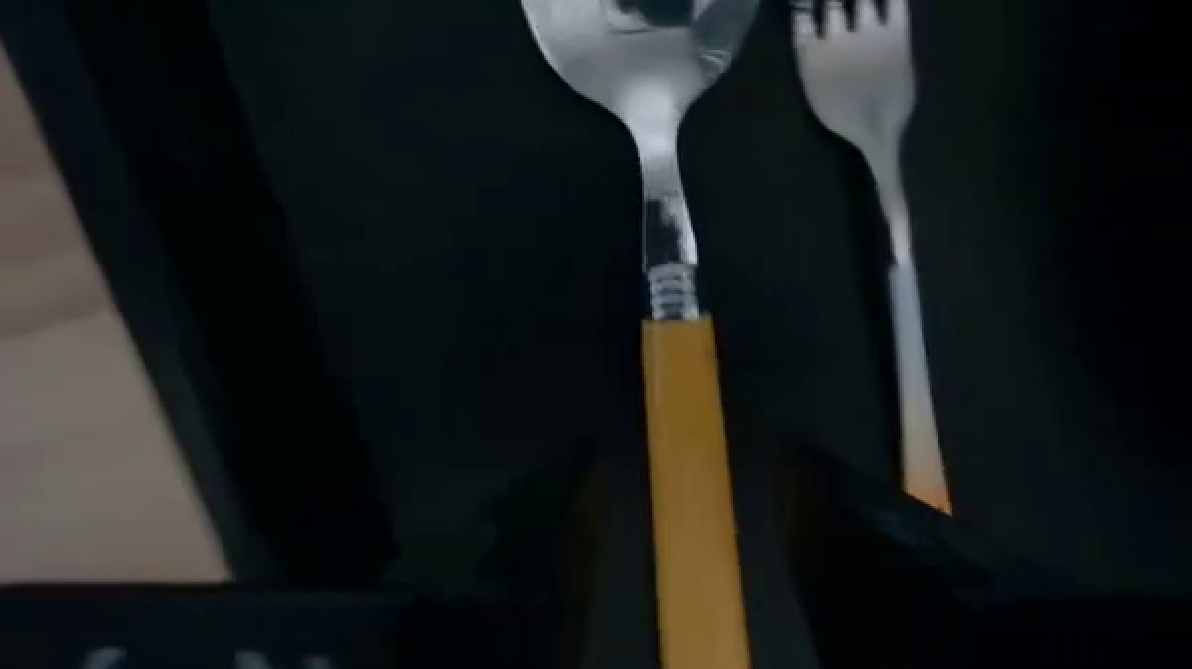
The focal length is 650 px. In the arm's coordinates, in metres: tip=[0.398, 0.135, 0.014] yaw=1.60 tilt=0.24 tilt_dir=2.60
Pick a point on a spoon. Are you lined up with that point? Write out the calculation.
Spoon: pixel (676, 292)
Going straight down, the gripper lands at: (700, 469)
Offset right in the image ≈ -0.004 m
Offset up in the image ≈ 0.030 m
Image right, in the arm's axes = (cos(yaw), sin(yaw)) = (cos(1.60), sin(1.60)) = (-0.029, 1.000)
Image up, in the arm's axes = (-sin(yaw), cos(yaw)) = (-1.000, -0.029)
Move = offset right × image right + offset up × image up = -0.004 × (-0.029, 1.000) + 0.030 × (-1.000, -0.029) = (-0.030, -0.005) m
Target = tip + move = (0.398, 0.135) + (-0.030, -0.005) = (0.368, 0.130) m
Distance to move = √((-0.030)² + (-0.005)²) = 0.030 m
Lined up (within 0.02 m)? 0.030 ≥ 0.02, so no
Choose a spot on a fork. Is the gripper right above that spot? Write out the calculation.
Fork: pixel (894, 292)
Going straight down, the gripper lands at: (700, 469)
Offset right in the image ≈ 0.042 m
Offset up in the image ≈ 0.029 m
Image right, in the arm's axes = (cos(yaw), sin(yaw)) = (cos(1.60), sin(1.60)) = (-0.029, 1.000)
Image up, in the arm's axes = (-sin(yaw), cos(yaw)) = (-1.000, -0.029)
Move = offset right × image right + offset up × image up = 0.042 × (-0.029, 1.000) + 0.029 × (-1.000, -0.029) = (-0.030, 0.041) m
Target = tip + move = (0.398, 0.135) + (-0.030, 0.041) = (0.368, 0.176) m
Distance to move = √((-0.030)² + 0.041²) = 0.051 m
Lined up (within 0.02 m)? 0.051 ≥ 0.02, so no
